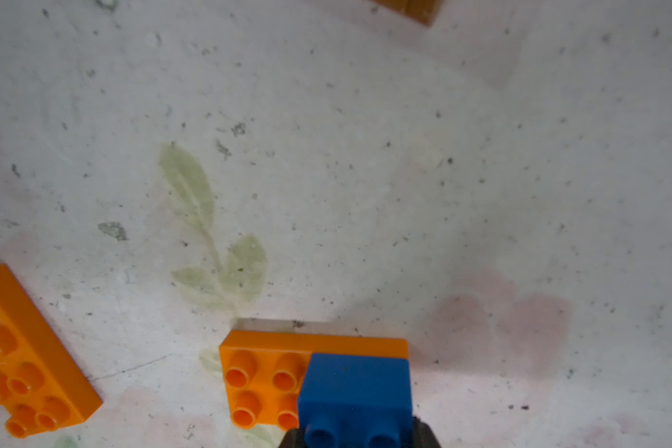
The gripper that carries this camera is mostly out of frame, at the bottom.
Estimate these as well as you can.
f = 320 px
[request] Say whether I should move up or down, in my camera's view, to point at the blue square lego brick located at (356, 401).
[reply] Up.
